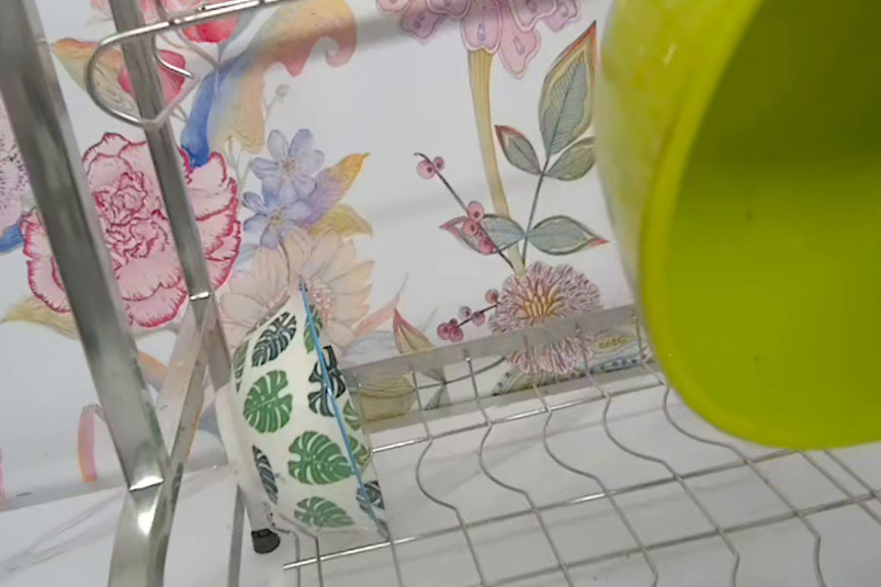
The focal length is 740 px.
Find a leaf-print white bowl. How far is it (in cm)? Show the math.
Pixel: (291, 416)
Endpoints: (254, 325), (331, 532)
Size in pixels = √((331 - 254)² + (532 - 325)²) = 221 px
True size ≈ 9.1 cm
Distance from the camera = focal length · true size / size in pixels = 740 · 9.1 / 221 = 30.5 cm
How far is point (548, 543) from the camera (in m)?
0.40
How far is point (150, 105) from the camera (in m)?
0.34
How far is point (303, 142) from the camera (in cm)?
51.6
